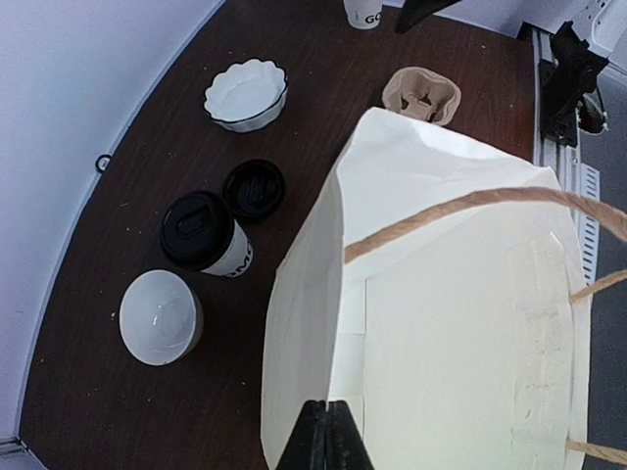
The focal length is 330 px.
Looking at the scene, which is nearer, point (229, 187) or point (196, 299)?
point (196, 299)

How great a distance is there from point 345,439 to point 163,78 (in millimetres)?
715

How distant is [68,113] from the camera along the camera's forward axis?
1.402 feet

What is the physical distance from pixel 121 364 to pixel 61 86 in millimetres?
469

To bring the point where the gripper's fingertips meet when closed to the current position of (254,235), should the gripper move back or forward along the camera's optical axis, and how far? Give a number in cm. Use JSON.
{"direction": "forward", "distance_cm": 34.5}

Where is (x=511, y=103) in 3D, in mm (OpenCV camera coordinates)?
(316, -235, 453)

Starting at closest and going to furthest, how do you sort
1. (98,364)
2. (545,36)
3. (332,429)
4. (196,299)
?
(332,429) < (196,299) < (98,364) < (545,36)

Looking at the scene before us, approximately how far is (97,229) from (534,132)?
0.746 m

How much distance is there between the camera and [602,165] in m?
0.398

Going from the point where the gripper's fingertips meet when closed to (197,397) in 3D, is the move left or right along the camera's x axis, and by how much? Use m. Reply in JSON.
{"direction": "left", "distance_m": 0.166}

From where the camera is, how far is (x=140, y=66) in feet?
1.765

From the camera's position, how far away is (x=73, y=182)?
49.1 centimetres

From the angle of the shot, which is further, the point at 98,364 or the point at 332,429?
the point at 98,364

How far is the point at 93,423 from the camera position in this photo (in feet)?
1.261

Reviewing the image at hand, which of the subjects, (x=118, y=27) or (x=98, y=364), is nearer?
(x=98, y=364)

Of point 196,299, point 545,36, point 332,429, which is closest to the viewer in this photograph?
point 332,429

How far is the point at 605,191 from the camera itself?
1.265ft

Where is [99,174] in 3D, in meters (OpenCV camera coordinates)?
(-0.434, -0.136, 0.533)

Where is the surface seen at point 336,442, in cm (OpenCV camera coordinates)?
(0.3, 4.7, 6.9)

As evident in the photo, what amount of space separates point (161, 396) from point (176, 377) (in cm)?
4.0

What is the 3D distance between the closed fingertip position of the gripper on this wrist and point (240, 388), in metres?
0.332

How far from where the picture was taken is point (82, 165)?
19.61 inches

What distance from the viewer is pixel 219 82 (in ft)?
1.605

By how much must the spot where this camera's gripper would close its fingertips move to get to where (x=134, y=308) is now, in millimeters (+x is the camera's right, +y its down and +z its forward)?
(-245, 30, 283)

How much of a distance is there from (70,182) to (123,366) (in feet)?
1.151

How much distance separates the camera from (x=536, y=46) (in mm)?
487

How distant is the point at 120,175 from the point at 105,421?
1.365ft
